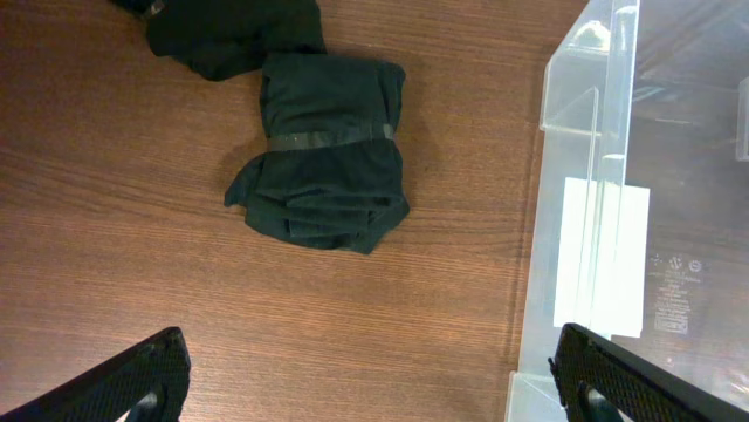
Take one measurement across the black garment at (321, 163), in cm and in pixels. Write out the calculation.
Physical size ≈ 15.1 cm
Endpoints: (312, 246), (333, 56)
Size in pixels = sqrt((333 - 312)^2 + (246 - 56)^2) = 191 px
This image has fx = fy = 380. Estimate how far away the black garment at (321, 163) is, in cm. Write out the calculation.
Distance = focal length * physical size / size in pixels = 380 * 15.1 / 191 = 30.0 cm
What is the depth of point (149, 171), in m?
0.329
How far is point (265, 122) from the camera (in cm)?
31.3
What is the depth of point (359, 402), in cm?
30.7
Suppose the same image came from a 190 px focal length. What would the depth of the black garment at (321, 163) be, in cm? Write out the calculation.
Distance = focal length * physical size / size in pixels = 190 * 15.1 / 191 = 15.0 cm
